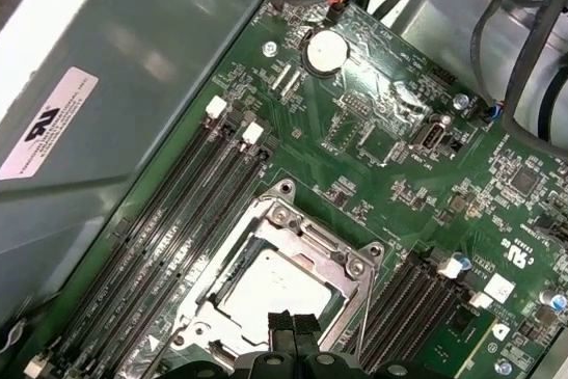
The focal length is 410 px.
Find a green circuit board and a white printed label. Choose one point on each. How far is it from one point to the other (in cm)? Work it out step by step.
Green circuit board: at (471, 196), depth ≈ 21.0 cm
White printed label: at (29, 154), depth ≈ 9.5 cm
Difference across the image ≈ 16.2 cm
Depth difference = 21.0 - 9.5 = 11.5 cm
Straight-line distance = √(difference across the image² + depth difference²) = √(16.2² + 11.5²) = 19.9 cm
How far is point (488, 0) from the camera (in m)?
0.222
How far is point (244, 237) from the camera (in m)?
0.205
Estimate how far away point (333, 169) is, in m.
0.208
